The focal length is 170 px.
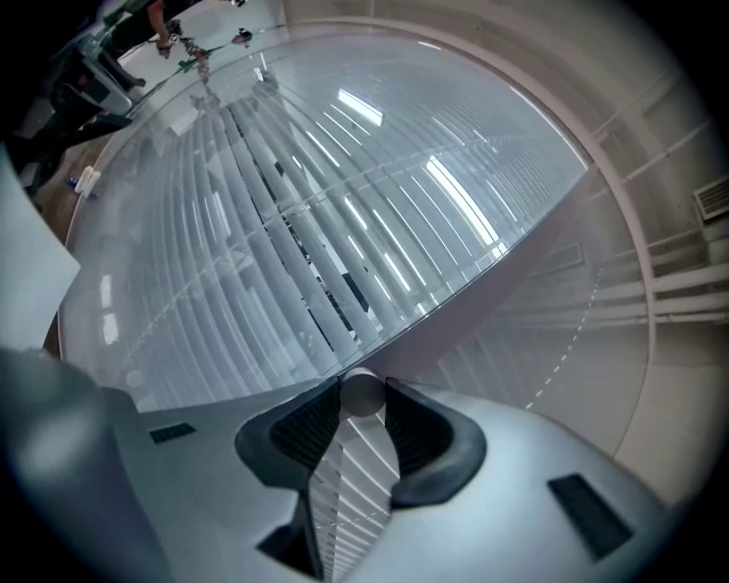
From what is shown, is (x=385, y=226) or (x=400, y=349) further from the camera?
(x=385, y=226)

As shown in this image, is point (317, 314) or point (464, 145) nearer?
point (317, 314)

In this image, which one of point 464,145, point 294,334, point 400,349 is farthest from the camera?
point 464,145

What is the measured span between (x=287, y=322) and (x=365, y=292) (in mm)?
75

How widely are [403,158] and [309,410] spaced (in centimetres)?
25.1

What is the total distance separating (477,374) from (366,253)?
6.30 inches

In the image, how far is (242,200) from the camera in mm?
156

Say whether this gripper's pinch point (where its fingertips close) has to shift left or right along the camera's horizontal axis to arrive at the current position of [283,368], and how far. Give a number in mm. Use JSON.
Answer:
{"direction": "left", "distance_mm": 66}

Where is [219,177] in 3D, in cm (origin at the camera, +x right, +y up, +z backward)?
(-18.9, 14.7, -15.8)

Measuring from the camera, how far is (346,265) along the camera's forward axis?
0.154m

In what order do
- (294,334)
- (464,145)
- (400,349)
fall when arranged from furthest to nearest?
(464,145) → (294,334) → (400,349)

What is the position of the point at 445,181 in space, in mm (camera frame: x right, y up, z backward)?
(96, 129, -173)

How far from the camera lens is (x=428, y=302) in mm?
151

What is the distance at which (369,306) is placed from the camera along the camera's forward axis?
150 millimetres

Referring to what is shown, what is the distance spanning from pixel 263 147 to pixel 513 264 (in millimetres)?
317

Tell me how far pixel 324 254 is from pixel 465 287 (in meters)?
0.125

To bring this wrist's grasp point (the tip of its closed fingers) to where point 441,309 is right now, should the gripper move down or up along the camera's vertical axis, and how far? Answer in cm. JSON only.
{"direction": "up", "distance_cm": 3.9}

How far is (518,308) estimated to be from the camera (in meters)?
0.150

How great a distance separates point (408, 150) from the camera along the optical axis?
0.176 m

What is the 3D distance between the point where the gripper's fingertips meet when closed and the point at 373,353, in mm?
18

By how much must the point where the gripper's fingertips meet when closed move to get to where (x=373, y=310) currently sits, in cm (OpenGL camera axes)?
(1.4, 3.5, -4.3)

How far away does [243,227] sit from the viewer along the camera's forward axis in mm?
153

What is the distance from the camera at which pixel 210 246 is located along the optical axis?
0.484 feet

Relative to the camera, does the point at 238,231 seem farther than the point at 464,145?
No

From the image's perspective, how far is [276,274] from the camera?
14.9 cm

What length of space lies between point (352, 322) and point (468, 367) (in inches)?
4.64

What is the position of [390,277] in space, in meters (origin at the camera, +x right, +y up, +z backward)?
(0.023, 0.012, -0.155)
